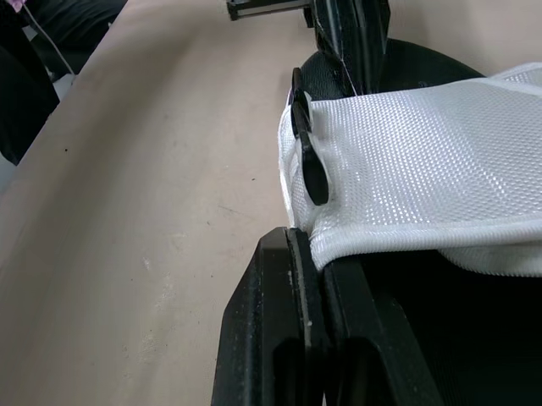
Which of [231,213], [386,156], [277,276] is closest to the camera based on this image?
[277,276]

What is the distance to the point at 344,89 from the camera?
4.99 inches

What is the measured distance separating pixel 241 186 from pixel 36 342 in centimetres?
11.2

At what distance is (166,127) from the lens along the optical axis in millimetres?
214

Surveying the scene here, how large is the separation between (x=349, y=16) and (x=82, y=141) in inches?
7.11

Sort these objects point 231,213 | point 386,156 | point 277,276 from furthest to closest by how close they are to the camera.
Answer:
point 231,213, point 386,156, point 277,276

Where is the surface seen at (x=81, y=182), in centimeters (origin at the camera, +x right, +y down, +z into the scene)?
(-11.1, -1.3, 19.1)

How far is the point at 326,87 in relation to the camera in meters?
0.130

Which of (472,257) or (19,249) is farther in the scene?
(19,249)

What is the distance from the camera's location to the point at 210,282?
0.143 m

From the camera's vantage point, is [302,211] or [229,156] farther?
[229,156]

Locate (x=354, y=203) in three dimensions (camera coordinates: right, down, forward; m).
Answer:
(0.019, 0.000, 0.078)

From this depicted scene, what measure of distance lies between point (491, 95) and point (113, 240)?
169 millimetres

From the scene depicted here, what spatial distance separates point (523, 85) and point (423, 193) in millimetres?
66

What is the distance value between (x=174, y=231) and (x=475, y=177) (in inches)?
5.05

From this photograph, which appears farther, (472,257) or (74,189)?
(74,189)

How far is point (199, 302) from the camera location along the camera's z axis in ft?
0.454

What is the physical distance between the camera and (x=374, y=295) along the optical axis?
0.197 ft

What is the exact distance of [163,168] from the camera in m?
0.190

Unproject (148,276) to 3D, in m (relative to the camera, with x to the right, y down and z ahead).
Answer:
(-0.055, 0.033, 0.148)

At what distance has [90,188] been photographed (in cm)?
18.6

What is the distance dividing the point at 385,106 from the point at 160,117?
161 mm

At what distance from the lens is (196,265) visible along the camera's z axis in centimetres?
14.9
